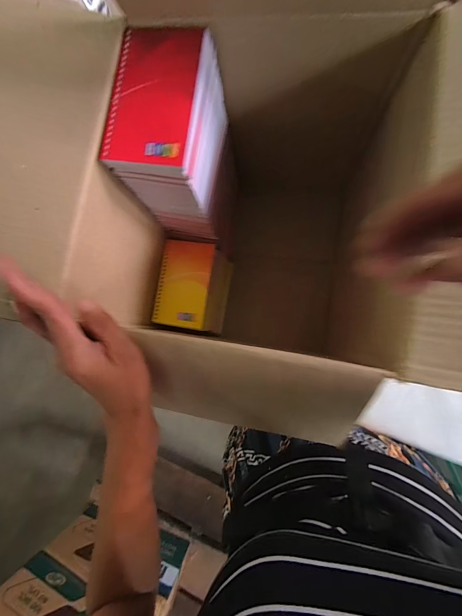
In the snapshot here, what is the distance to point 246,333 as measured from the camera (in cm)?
52.8

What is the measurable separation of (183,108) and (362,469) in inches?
16.04

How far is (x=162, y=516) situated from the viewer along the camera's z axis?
1231mm

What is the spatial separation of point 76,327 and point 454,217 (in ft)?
0.788

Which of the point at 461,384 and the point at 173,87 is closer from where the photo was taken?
the point at 461,384

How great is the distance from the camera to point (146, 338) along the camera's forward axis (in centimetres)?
24.0

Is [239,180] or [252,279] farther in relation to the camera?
[252,279]

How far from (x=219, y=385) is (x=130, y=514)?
15.5cm

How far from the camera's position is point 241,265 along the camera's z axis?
1.759 ft

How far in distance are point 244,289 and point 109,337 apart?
0.335m

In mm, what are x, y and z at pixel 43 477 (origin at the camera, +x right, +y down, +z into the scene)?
(-1019, 920, 1537)

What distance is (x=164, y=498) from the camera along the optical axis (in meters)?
1.268

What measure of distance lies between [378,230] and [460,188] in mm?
33

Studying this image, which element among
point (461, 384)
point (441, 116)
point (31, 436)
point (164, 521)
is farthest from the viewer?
point (31, 436)

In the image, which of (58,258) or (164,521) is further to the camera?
(164,521)

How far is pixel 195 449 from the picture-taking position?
131.1 cm

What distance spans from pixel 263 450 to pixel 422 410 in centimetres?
29.4

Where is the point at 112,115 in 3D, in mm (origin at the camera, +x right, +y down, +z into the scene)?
(-111, -181, 266)

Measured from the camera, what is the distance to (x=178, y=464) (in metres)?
1.317

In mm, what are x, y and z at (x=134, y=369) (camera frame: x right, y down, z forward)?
(-80, 51, 234)

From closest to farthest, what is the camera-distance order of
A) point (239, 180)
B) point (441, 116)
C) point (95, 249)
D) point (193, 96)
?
1. point (441, 116)
2. point (193, 96)
3. point (95, 249)
4. point (239, 180)

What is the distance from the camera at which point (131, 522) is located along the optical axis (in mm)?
280

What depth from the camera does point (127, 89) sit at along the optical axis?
266mm
